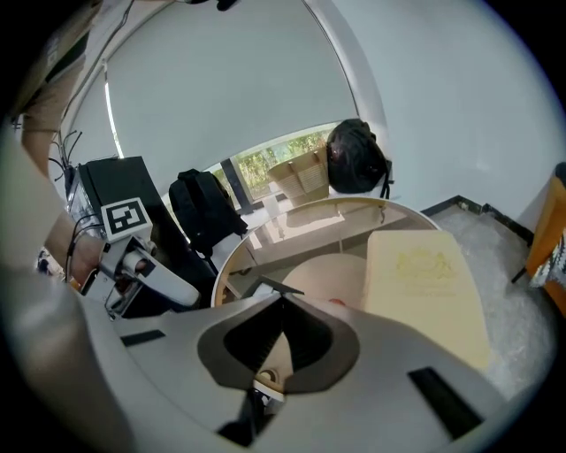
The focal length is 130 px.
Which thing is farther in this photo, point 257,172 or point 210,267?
point 257,172

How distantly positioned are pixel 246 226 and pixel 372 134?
0.855 m

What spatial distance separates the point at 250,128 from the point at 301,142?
0.423 m

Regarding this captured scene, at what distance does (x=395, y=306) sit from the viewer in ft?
0.417

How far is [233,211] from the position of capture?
0.638 meters

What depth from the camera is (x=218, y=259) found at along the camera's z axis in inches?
30.31

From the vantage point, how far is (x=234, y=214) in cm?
64.3

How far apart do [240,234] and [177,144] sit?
0.744 meters

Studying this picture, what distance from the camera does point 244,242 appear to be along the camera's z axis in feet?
1.603

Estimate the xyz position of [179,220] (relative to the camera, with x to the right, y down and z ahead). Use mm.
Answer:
(-560, -30, 607)

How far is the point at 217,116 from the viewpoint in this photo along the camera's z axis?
23.91 inches

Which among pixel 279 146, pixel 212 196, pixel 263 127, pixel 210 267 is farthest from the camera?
pixel 279 146

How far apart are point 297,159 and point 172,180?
0.868m

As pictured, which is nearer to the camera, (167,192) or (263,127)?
(263,127)

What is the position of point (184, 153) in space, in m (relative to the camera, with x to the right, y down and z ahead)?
(-0.652, -0.473, 0.683)

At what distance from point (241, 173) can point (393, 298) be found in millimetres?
1006

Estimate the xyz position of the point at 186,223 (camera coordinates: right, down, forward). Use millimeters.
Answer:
(-518, -15, 609)

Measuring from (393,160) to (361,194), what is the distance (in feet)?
0.922

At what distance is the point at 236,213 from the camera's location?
2.120ft

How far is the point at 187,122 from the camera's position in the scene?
59.6 centimetres

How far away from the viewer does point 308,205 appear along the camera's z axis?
0.583 meters

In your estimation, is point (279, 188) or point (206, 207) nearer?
point (206, 207)

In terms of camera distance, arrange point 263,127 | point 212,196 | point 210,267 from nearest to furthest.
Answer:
point 212,196
point 263,127
point 210,267
